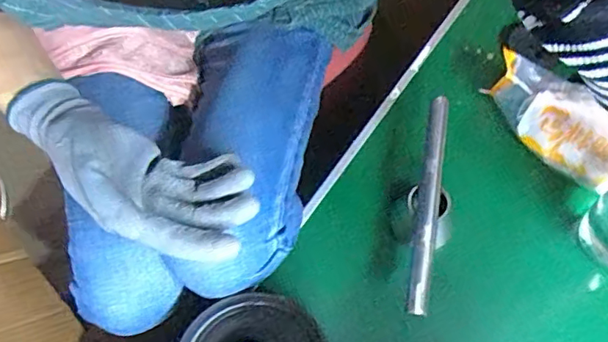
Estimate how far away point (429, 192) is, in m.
0.462
